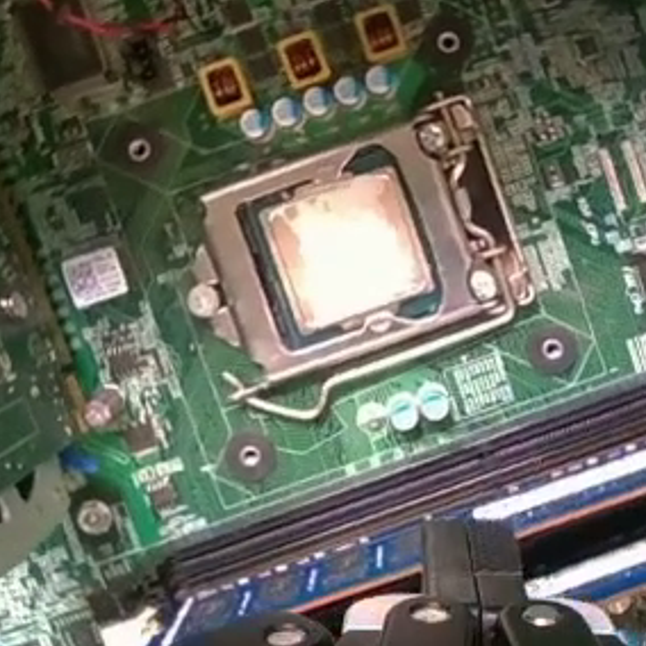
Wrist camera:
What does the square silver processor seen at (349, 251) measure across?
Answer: 33 mm.
